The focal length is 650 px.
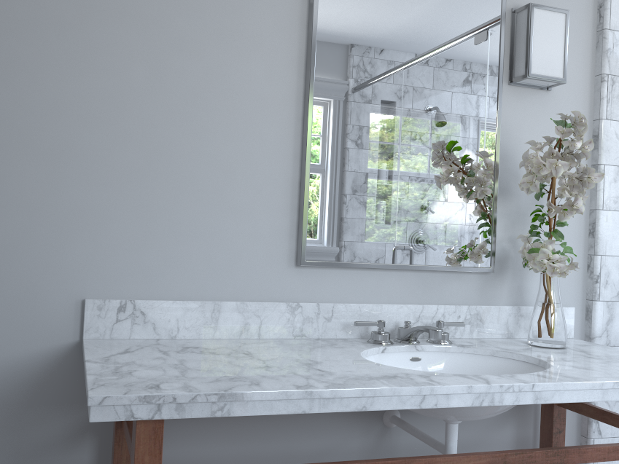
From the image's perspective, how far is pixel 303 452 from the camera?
1.99 meters

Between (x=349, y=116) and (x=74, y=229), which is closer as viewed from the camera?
(x=74, y=229)

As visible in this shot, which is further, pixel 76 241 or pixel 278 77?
pixel 278 77

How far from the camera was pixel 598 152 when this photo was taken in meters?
2.34

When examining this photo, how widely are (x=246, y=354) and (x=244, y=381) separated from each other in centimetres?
31

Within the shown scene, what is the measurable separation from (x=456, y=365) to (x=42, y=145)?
53.6 inches

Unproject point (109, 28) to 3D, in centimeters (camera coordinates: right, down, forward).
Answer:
(-56, -57, 178)

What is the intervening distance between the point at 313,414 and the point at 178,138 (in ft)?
3.06

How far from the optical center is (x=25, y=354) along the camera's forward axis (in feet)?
5.63

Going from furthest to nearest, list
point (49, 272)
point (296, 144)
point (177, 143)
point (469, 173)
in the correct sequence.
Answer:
point (469, 173) → point (296, 144) → point (177, 143) → point (49, 272)

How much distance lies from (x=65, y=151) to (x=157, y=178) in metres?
0.26

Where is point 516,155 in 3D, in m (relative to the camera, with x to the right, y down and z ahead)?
(0.72, -0.27, 2.26)

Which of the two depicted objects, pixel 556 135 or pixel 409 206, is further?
pixel 556 135

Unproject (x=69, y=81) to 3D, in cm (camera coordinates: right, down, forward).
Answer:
(-66, -41, 175)

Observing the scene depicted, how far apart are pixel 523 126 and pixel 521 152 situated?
0.09m

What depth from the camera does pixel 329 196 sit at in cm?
199

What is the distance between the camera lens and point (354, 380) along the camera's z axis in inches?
56.2

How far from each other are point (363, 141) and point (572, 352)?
2.96 feet

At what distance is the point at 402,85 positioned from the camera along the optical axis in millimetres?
2075

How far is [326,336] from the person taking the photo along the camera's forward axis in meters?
2.00

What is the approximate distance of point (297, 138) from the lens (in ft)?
6.50

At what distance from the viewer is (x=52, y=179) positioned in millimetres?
1736

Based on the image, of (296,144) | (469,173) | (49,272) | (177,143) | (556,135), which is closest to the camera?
(49,272)
